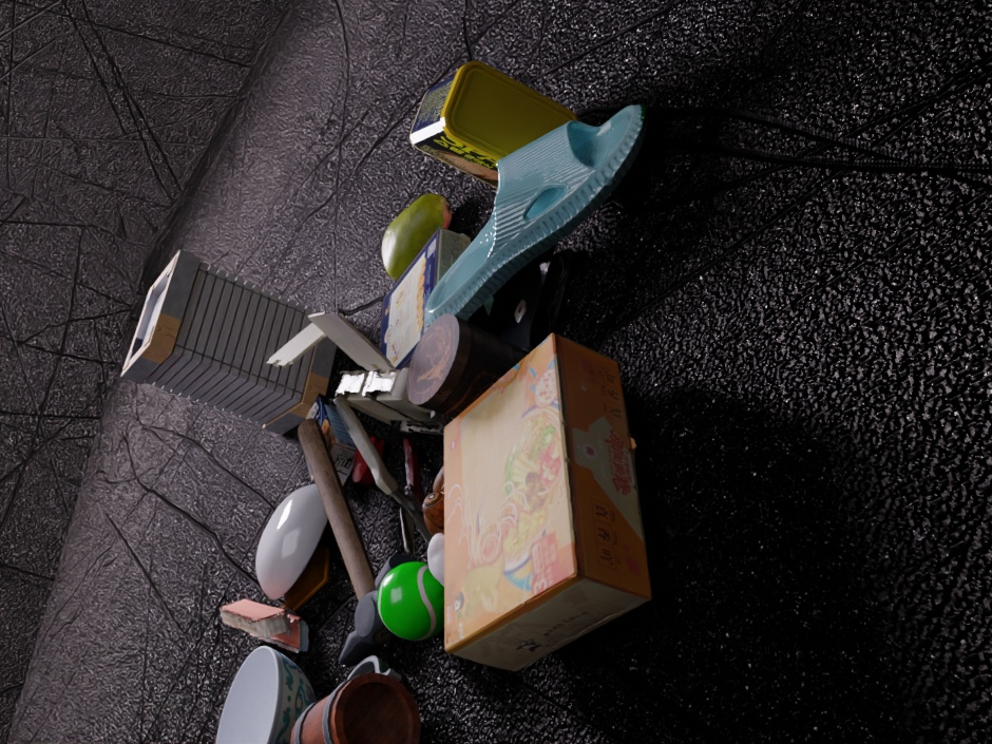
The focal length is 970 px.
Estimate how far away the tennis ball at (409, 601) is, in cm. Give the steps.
Opposite edges: (411, 561), (411, 641)
True size across the line of sight ≈ 6.8 cm
Apparent size = 641 - 561 = 80 px
Depth = focal length × true size / apparent size = 970 × 6.8 / 80 = 82.5 cm
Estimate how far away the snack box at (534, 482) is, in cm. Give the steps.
Opposite edges: (545, 340), (549, 654)
True size across the line of sight ≈ 22.6 cm
Apparent size = √((549 - 545)² + (654 - 340)²) = 314 px
Depth = focal length × true size / apparent size = 970 × 22.6 / 314 = 69.8 cm
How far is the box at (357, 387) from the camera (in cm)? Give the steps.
Opposite edges: (279, 347), (440, 431)
True size across the line of sight ≈ 17.5 cm
Apparent size = √((440 - 279)² + (431 - 347)²) = 182 px
Depth = focal length × true size / apparent size = 970 × 17.5 / 182 = 93.3 cm
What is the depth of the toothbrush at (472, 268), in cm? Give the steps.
Opposite edges: (486, 223), (487, 314)
True size across the line of sight ≈ 9.4 cm
Apparent size = √((487 - 486)² + (314 - 223)²) = 91 px
Depth = focal length × true size / apparent size = 970 × 9.4 / 91 = 100.2 cm
